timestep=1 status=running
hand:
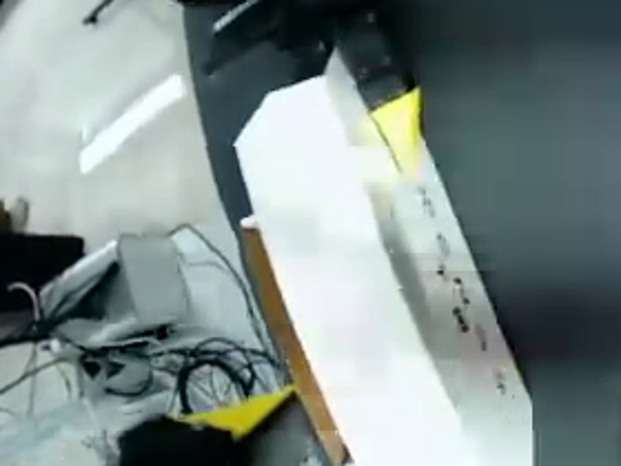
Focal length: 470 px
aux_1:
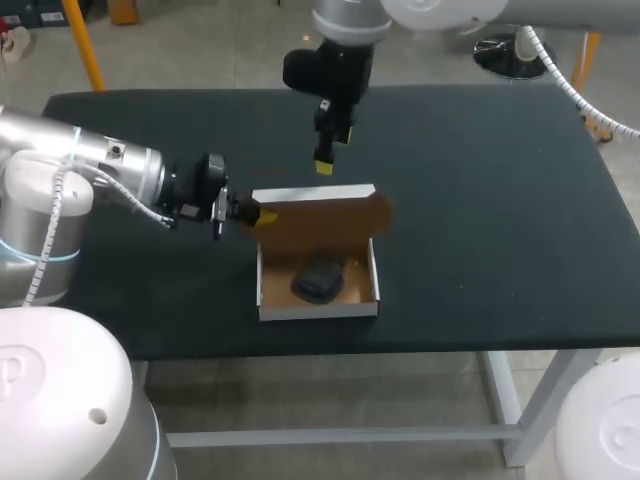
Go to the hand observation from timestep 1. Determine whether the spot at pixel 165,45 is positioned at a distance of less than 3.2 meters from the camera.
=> Yes
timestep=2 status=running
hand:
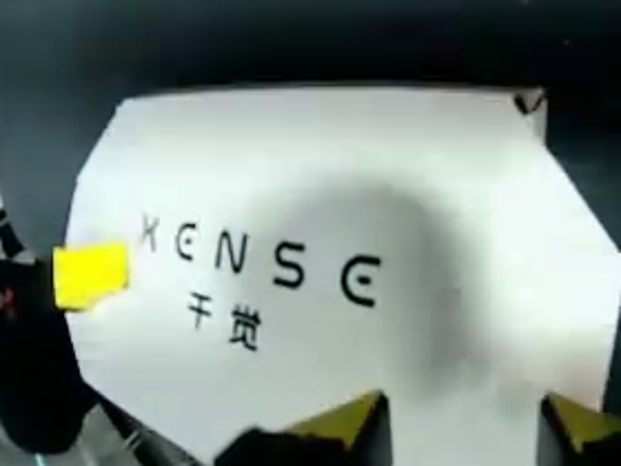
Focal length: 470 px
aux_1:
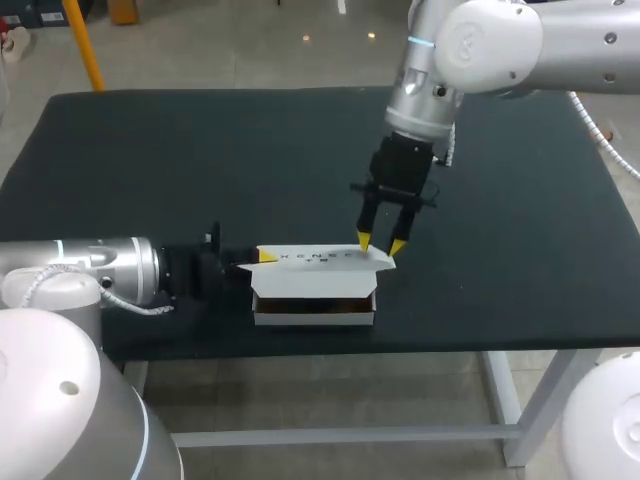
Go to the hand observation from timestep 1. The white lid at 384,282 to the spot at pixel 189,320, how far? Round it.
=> 1.15 meters
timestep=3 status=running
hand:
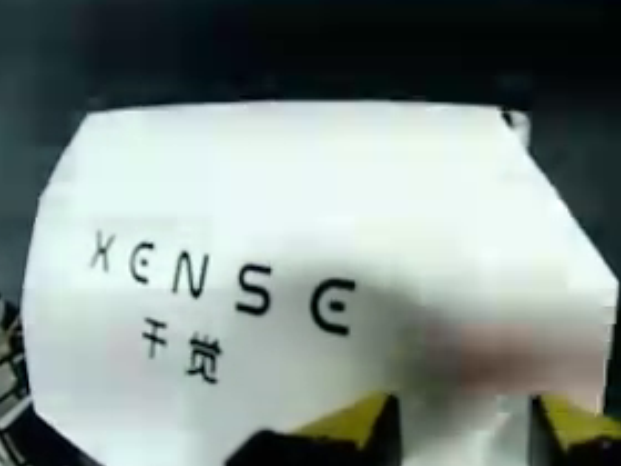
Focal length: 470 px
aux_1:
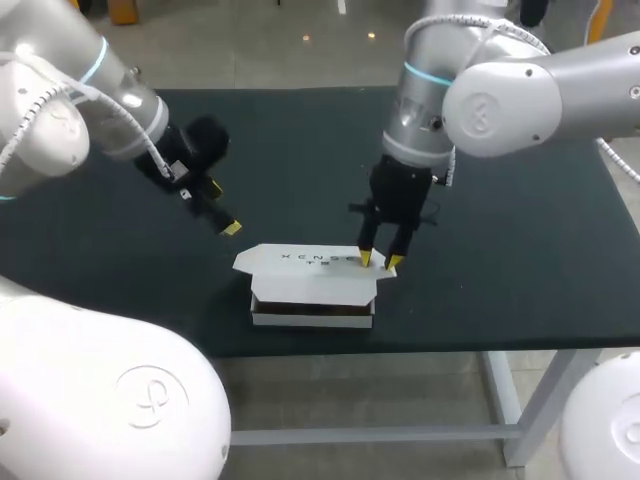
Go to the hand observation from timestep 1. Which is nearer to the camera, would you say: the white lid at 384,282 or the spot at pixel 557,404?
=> The white lid at 384,282
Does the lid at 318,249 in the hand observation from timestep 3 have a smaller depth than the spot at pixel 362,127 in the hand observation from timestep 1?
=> Yes
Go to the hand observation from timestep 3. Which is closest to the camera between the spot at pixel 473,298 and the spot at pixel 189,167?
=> The spot at pixel 473,298
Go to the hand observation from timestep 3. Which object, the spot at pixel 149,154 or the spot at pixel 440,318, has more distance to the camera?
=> The spot at pixel 149,154
